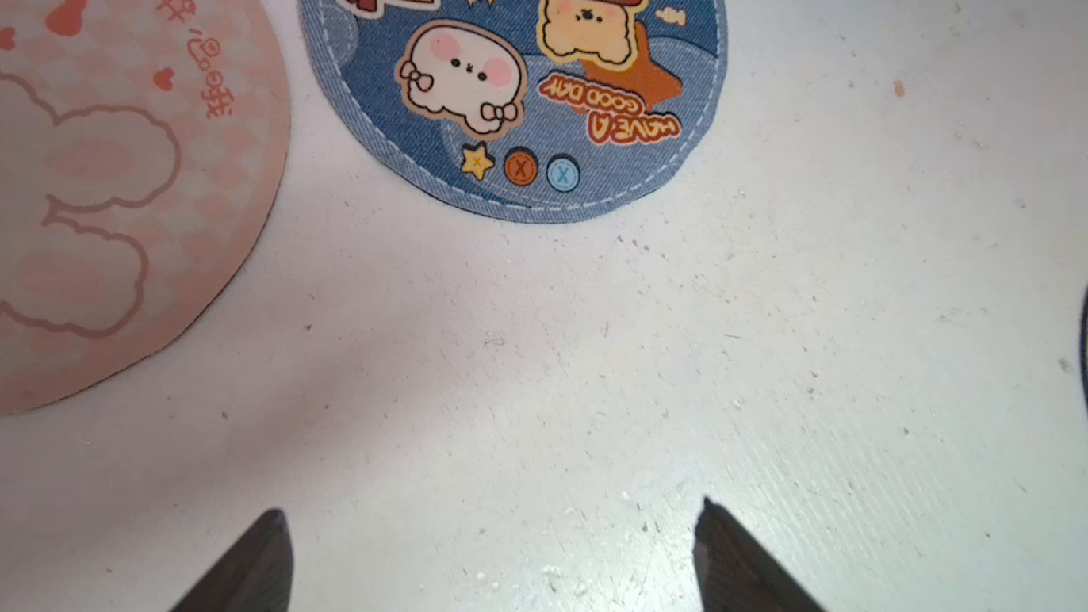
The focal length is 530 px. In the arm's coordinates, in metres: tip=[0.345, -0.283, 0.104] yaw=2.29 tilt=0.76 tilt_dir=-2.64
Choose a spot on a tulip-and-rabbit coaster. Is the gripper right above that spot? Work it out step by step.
Tulip-and-rabbit coaster: at (6, 103)
Where the gripper would land: (431, 470)
Offset right in the picture ≈ -0.148 m
Offset up in the picture ≈ 0.114 m
Picture right, in the arm's axes = (cos(yaw), sin(yaw)) = (cos(2.29), sin(2.29)) = (-0.659, 0.752)
Picture up, in the arm's axes = (-sin(yaw), cos(yaw)) = (-0.752, -0.659)
Move = offset right × picture right + offset up × picture up = -0.148 × (-0.659, 0.752) + 0.114 × (-0.752, -0.659) = (0.012, -0.186) m
Target = tip + move = (0.345, -0.283) + (0.012, -0.186) = (0.357, -0.469) m
Length of the move = √(0.012² + (-0.186)²) = 0.186 m
Lined up (within 0.02 m)? 0.186 ≥ 0.02, so no
